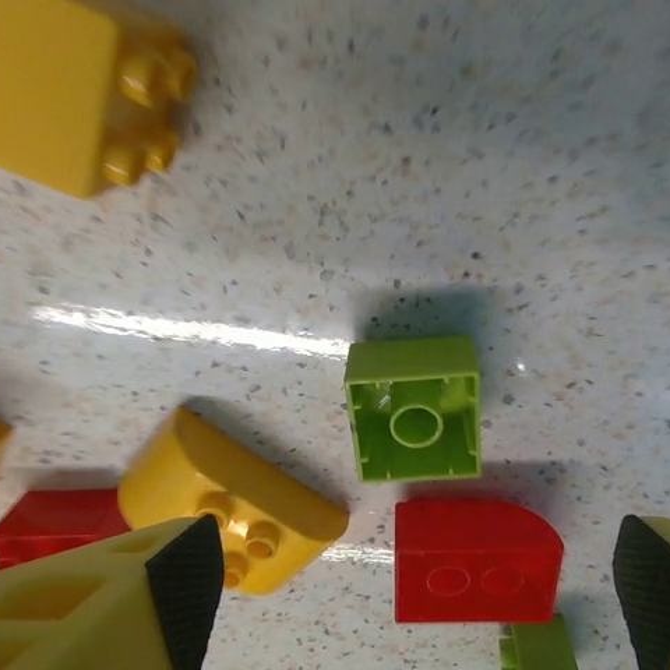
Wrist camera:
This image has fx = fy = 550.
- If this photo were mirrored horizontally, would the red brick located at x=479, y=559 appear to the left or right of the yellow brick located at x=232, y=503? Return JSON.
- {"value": "left"}
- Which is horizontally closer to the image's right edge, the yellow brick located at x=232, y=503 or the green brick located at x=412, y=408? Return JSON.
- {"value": "the green brick"}
